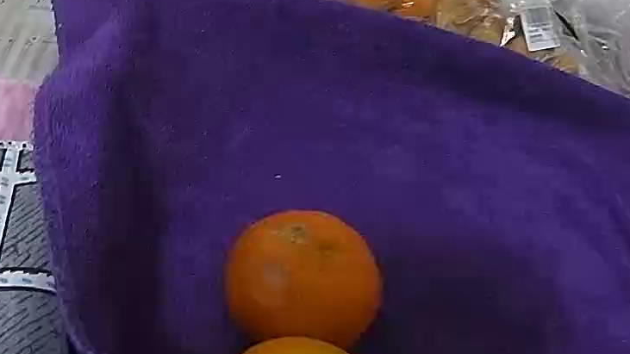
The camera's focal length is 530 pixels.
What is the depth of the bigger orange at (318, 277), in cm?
14.1
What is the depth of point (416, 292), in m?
0.175
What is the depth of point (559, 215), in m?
0.227
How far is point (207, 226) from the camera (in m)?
0.164
